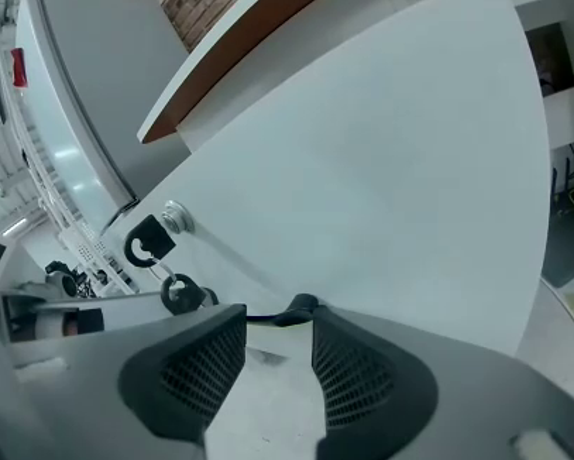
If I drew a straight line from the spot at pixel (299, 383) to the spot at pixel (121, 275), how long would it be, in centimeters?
About 87.7 centimeters.
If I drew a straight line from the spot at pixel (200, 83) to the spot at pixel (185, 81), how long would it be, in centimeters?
About 2.9 centimeters.
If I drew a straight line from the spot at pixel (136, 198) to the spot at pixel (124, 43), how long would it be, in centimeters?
About 52.8 centimeters.
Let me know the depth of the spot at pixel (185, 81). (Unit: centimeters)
It's about 16.2 centimeters away.
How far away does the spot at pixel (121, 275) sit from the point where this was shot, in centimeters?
85.9 centimeters from the camera.
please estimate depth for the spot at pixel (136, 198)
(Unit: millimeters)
About 457 millimeters.
